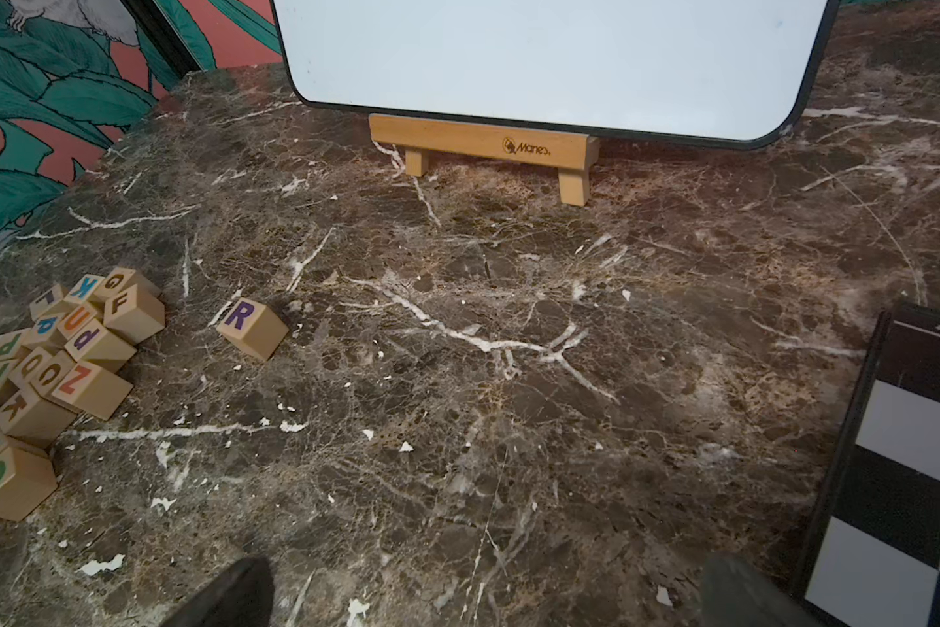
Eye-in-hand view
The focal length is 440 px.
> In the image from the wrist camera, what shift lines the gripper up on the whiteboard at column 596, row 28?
Aiming the tool tip at the whiteboard without moving forward requires 7.0 centimetres right and 12.1 centimetres up.
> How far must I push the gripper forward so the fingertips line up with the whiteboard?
Measured along the approach axis, the fingertips are short of the whiteboard by 25.9 centimetres.
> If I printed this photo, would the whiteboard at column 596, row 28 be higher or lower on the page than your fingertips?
In the photo, the whiteboard at column 596, row 28 appears higher than the fingertips.
